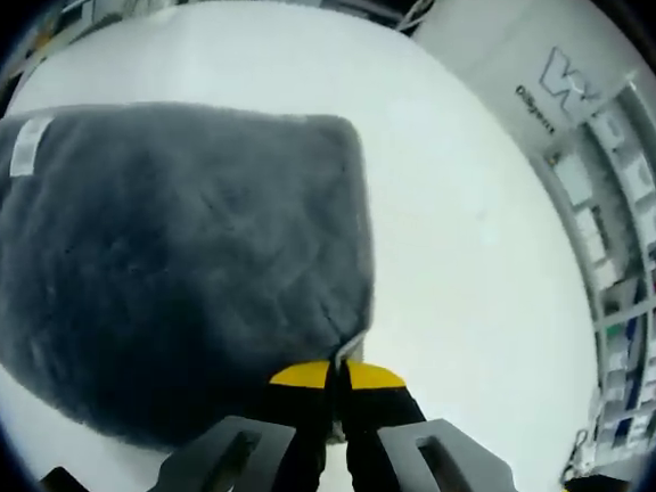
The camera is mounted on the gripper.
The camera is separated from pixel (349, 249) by fifteen centimetres.
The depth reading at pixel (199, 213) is eleven centimetres.
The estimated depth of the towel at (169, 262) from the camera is ten centimetres.
